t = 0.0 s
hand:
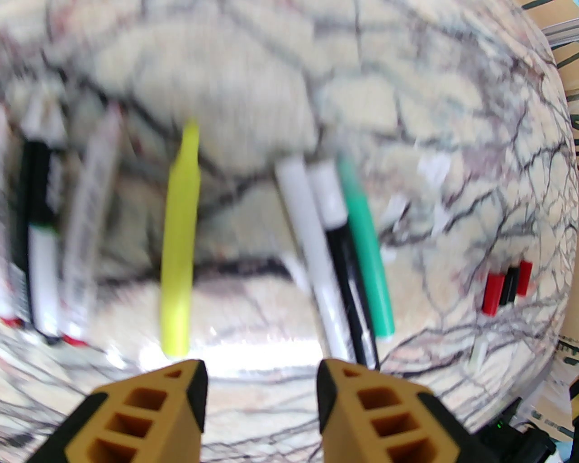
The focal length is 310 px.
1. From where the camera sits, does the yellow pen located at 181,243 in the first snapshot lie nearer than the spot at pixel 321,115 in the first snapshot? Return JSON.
{"result": true}
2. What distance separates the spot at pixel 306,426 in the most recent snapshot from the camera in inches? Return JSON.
{"result_in": 6.9}
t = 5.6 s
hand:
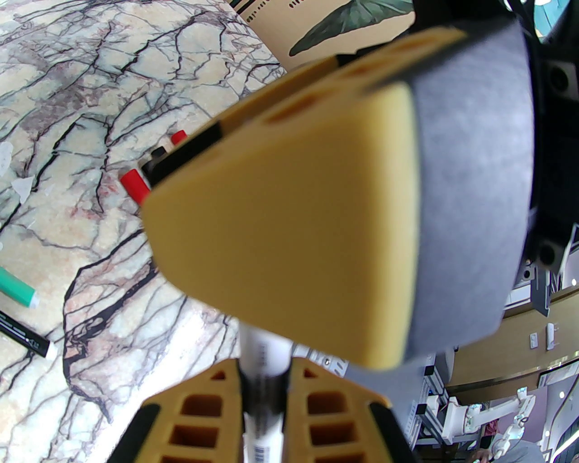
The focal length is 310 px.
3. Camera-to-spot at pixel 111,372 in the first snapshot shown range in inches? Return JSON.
{"result_in": 5.6}
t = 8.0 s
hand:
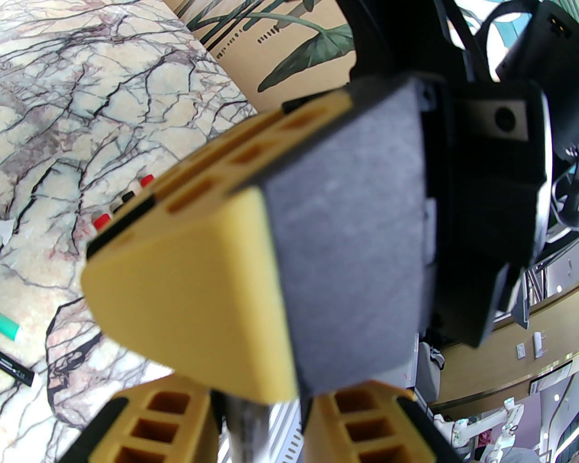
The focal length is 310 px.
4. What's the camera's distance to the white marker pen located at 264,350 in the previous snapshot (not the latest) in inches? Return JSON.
{"result_in": 2.8}
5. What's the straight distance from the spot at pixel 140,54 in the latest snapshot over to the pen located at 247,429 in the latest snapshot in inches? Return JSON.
{"result_in": 19.3}
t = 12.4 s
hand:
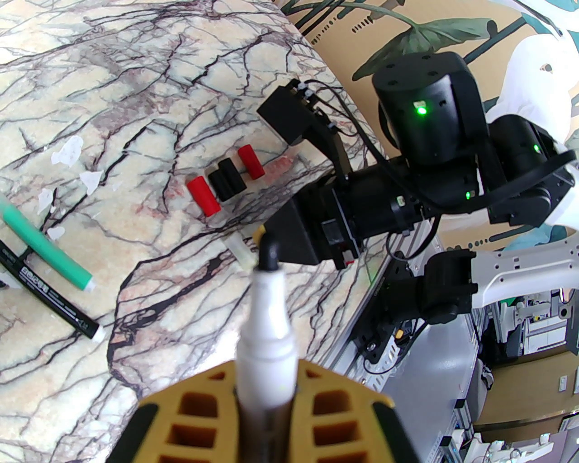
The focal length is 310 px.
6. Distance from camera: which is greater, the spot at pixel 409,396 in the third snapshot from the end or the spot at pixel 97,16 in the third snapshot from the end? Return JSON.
{"result": "spot at pixel 409,396 in the third snapshot from the end"}
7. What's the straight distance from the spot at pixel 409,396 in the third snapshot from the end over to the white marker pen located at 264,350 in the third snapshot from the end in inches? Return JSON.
{"result_in": 26.1}
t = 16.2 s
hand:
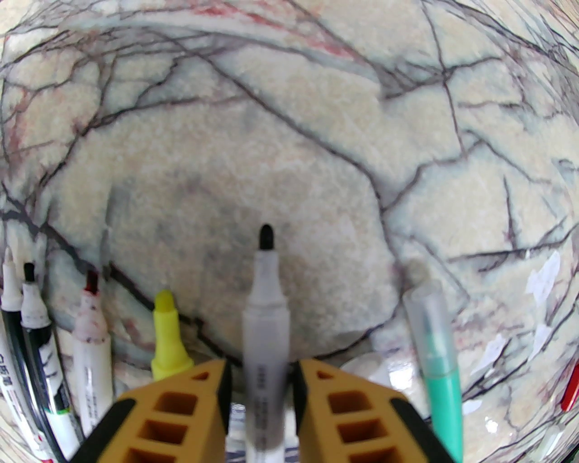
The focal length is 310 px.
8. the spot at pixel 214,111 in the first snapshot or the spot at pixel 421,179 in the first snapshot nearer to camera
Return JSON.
{"result": "spot at pixel 214,111 in the first snapshot"}
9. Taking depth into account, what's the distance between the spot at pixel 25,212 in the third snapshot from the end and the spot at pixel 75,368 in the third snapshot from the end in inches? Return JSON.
{"result_in": 5.6}
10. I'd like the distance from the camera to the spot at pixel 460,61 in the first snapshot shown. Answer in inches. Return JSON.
{"result_in": 7.6}
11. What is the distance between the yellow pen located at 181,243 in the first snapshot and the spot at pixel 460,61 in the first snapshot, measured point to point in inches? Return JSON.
{"result_in": 10.6}
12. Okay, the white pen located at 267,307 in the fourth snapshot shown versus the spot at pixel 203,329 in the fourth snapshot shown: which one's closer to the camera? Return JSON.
{"result": "white pen located at 267,307 in the fourth snapshot shown"}
